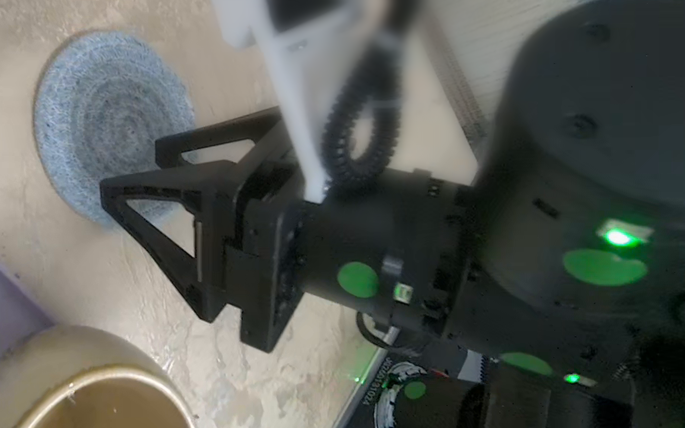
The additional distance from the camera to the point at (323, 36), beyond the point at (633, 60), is 0.046 m.
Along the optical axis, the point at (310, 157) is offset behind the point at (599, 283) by 0.039 m.
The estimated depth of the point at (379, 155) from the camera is 0.206 m.
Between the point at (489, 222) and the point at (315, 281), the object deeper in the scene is the point at (315, 281).
